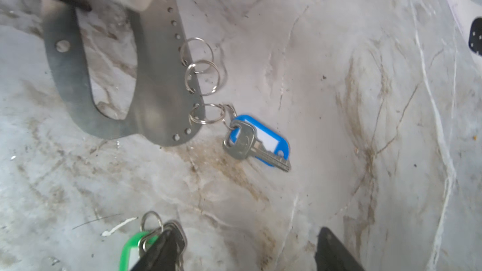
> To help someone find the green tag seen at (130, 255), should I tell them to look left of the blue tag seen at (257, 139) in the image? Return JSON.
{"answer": "yes"}
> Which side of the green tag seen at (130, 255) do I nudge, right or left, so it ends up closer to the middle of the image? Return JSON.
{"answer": "left"}
